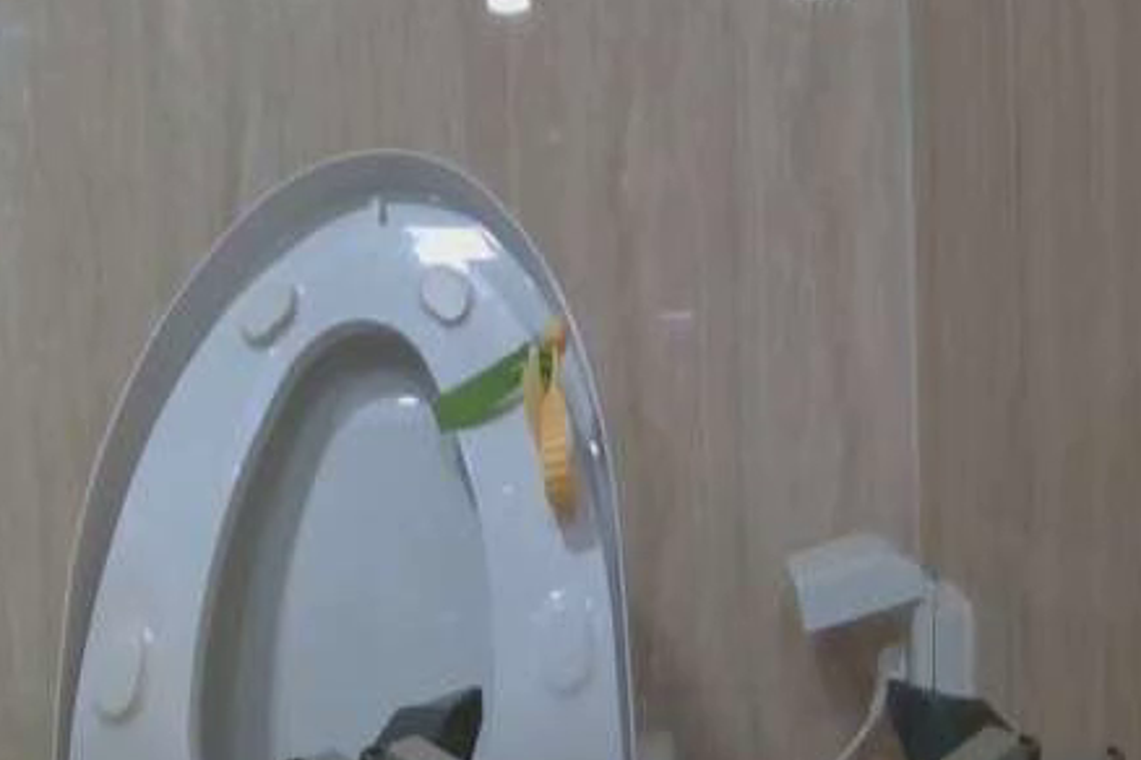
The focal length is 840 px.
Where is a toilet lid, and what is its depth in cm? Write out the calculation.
Location: (287, 386)
Edge pixels: (68, 591), (620, 570)
Size in pixels = sqrt((620 - 68)^2 + (591 - 570)^2) = 552 px
Physical size: about 38.1 cm
Distance from the camera = focal length * physical size / size in pixels = 840 * 38.1 / 552 = 58.0 cm
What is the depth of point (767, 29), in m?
0.888
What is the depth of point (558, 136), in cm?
89.0
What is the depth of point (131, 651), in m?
0.553
